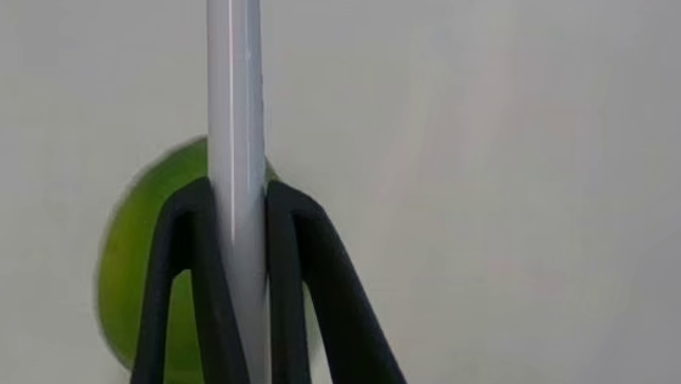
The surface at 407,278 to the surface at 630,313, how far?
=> approx. 6.9 centimetres
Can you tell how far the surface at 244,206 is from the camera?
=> approx. 11.5 centimetres
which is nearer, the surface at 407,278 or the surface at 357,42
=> the surface at 407,278
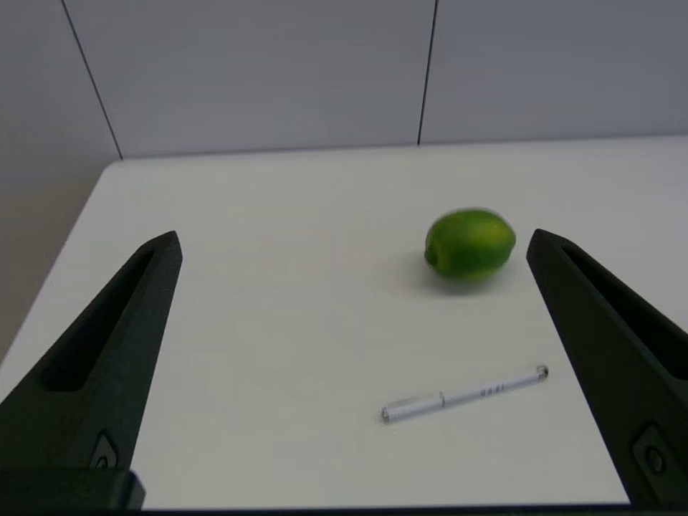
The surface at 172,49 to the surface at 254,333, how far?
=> approx. 34.5 centimetres
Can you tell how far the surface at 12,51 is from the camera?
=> approx. 50.5 centimetres
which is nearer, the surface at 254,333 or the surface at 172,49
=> the surface at 254,333
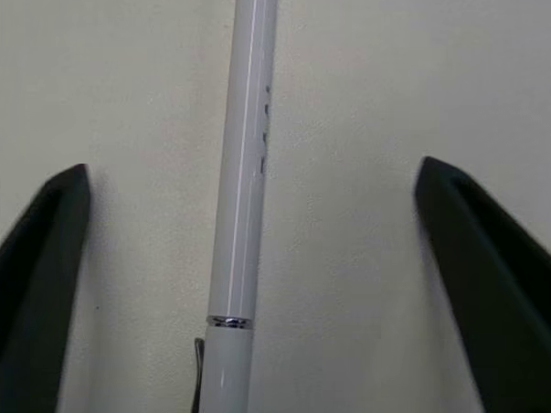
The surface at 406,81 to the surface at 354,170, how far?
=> approx. 2.4 centimetres
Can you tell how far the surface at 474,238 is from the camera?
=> approx. 9.8 centimetres
